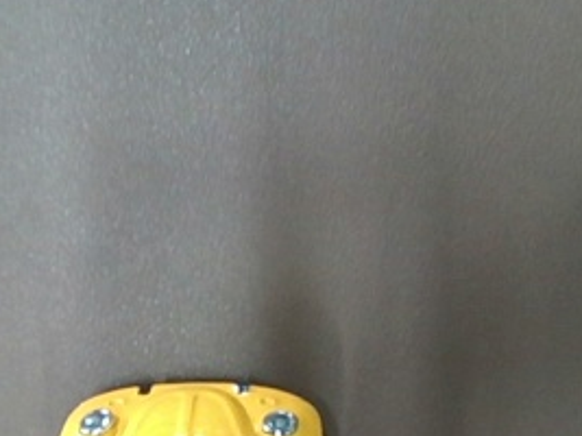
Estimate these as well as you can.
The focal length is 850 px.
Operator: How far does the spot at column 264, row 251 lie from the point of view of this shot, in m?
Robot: 0.149 metres
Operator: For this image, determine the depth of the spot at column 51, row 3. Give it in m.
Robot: 0.149 metres
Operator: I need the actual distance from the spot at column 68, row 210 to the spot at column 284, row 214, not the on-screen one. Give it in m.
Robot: 0.038 metres
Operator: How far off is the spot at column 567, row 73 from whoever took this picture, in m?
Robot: 0.148 metres
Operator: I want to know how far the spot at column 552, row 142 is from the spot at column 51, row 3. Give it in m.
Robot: 0.089 metres
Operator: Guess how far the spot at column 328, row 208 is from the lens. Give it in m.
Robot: 0.149 metres
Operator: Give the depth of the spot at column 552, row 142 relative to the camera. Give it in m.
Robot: 0.148 metres
